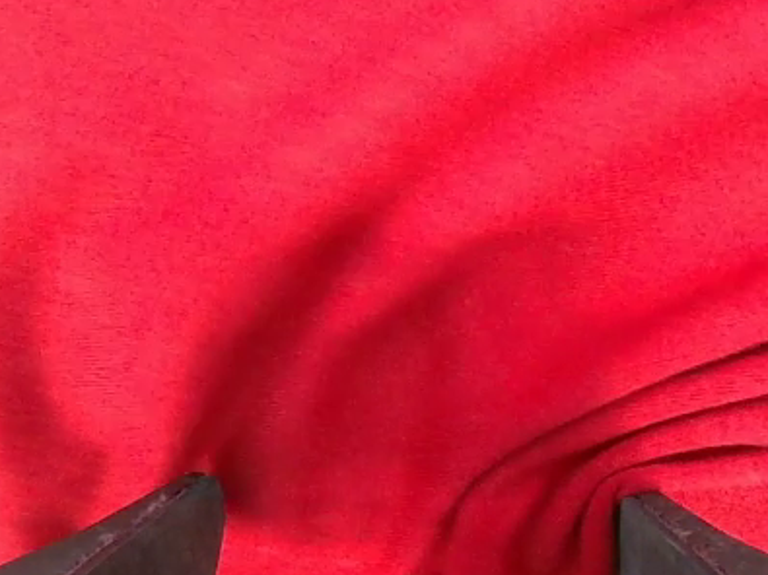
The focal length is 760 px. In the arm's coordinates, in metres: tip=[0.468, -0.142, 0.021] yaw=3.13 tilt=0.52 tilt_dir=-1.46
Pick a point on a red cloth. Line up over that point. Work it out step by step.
Red cloth: at (457, 236)
Where the gripper would land: (409, 484)
Offset right in the image ≈ 0.009 m
Offset up in the image ≈ 0.050 m
Image right, in the arm's axes = (cos(yaw), sin(yaw)) = (cos(3.13), sin(3.13)) = (-1.000, 0.012)
Image up, in the arm's axes = (-sin(yaw), cos(yaw)) = (-0.012, -1.000)
Move = offset right × image right + offset up × image up = 0.009 × (-1.000, 0.012) + 0.050 × (-0.012, -1.000) = (-0.010, -0.050) m
Target = tip + move = (0.468, -0.142) + (-0.010, -0.050) = (0.458, -0.192) m
Length of the move = √((-0.010)² + (-0.050)²) = 0.051 m
Lined up before moving (within 0.02 m)? 0.051 ≥ 0.02, so no
